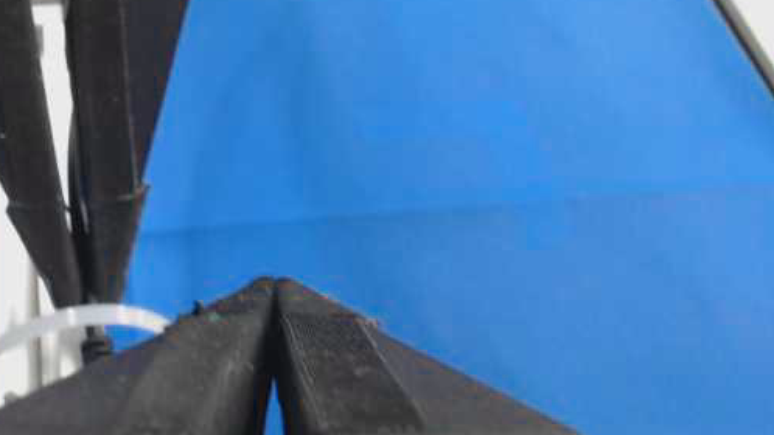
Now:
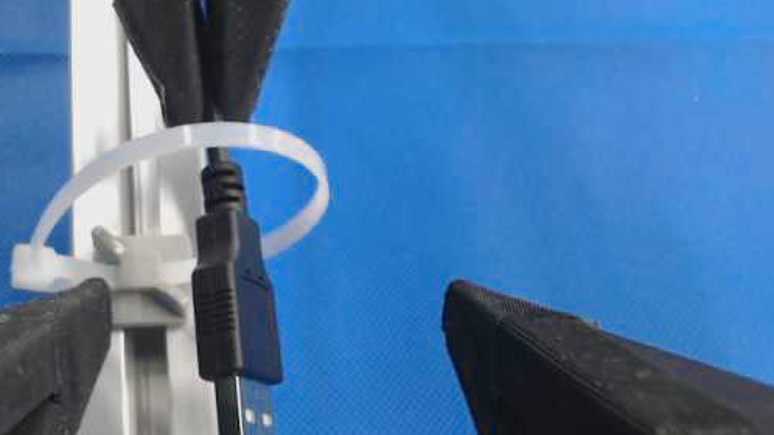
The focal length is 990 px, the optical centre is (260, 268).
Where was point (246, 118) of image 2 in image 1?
[116, 300]
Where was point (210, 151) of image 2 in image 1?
[88, 328]
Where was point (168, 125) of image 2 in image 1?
[56, 308]
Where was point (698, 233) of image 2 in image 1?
[524, 361]
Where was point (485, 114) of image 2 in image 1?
[343, 272]
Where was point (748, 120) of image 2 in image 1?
[565, 262]
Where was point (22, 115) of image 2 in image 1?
out of view
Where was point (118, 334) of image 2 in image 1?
out of view
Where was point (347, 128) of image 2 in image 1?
[227, 291]
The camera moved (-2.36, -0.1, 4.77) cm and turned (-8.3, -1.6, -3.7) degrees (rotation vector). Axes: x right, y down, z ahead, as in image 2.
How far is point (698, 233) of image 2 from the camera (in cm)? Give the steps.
Match in image 1: (524, 361)
Lens distortion: small
Without the rotation = (524, 361) rotated by (8.3, 1.6, 3.7) degrees = (551, 235)
Disparity in x = 551 - 698 = -147 px
Pixels from centre = 551 - 260 = 291 px
Depth = (focal length * move right - pixels from centre * move ahead) / disparity = (990 * (-2.36) - 291 * 4.77) / (-147) = (-2336.4 - 1388.07) / (-147) = -3724.47 / (-147) = 25.3 cm
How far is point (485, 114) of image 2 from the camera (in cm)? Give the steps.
Match in image 1: (343, 272)
Lens distortion: small
Without the rotation = (343, 272) rotated by (8.3, 1.6, 3.7) degrees = (376, 134)
Disparity in x = 376 - 485 = -109 px
Pixels from centre = 376 - 260 = 116 px
Depth = (focal length * move right - pixels from centre * move ahead) / disparity = (990 * (-2.36) - 116 * 4.77) / (-109) = (-2336.4 - 553.32) / (-109) = -2889.72 / (-109) = 26.5 cm
